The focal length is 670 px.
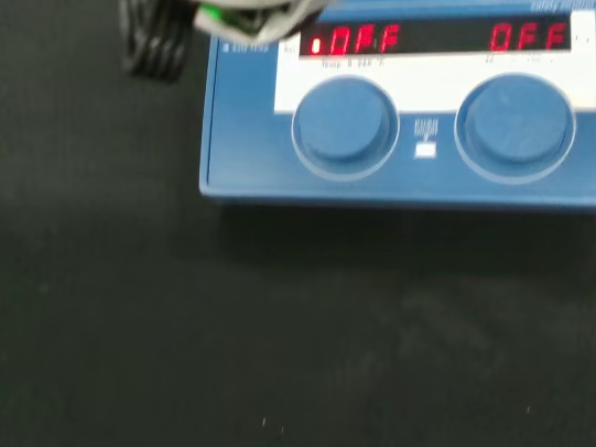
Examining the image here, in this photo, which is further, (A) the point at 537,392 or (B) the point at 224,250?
(B) the point at 224,250

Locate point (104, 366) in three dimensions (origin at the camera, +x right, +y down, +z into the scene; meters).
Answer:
(-0.074, 0.054, 0.258)

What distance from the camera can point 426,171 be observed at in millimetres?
243

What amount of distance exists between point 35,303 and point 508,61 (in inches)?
8.15

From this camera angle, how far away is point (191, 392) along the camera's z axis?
0.816 feet

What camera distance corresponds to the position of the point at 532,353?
0.788 feet

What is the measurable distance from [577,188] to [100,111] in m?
0.208

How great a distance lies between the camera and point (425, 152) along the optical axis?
245 mm

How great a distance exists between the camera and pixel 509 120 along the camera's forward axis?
0.771ft

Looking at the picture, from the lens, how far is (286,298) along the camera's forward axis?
0.860 feet

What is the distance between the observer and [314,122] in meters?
0.248

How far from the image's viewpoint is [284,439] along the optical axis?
9.30 inches

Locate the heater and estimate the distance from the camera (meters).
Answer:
(413, 185), 0.244 meters

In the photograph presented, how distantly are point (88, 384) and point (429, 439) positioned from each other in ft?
0.413

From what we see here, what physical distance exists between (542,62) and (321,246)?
0.353 feet

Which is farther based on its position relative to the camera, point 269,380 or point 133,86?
point 133,86

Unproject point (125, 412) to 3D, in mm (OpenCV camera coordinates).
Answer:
(-63, 69, 248)

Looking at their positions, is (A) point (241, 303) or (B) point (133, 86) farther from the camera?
(B) point (133, 86)
